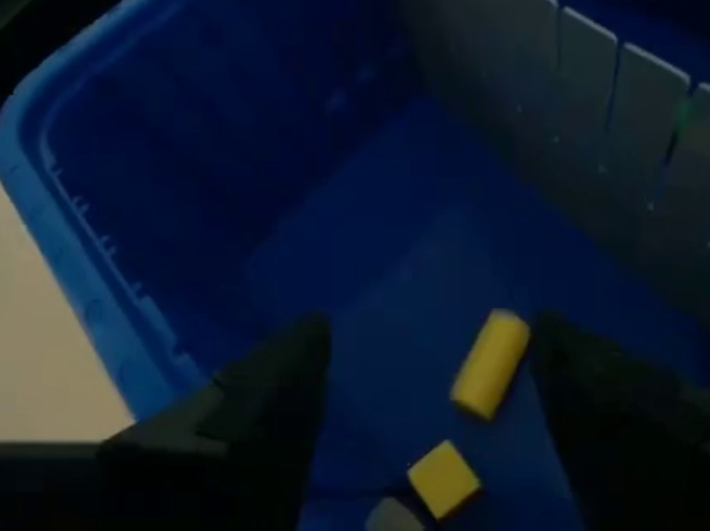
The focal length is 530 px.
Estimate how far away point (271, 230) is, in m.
0.435
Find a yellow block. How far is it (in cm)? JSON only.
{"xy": [443, 481], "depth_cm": 30.1}
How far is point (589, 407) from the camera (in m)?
0.083
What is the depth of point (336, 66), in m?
0.380
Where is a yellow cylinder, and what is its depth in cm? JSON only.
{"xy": [491, 364], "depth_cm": 32.6}
